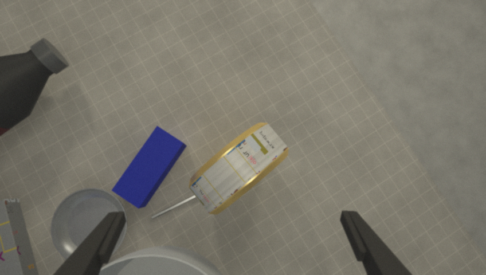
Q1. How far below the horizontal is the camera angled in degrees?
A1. 81

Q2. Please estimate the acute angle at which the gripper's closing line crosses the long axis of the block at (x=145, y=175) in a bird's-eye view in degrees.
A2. 57

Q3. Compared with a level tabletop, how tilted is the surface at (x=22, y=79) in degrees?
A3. 48

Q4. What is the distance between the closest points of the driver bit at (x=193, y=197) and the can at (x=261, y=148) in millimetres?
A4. 17

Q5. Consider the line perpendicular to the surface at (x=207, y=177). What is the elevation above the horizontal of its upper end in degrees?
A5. 57

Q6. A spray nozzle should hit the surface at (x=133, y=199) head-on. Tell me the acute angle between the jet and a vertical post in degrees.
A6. 0

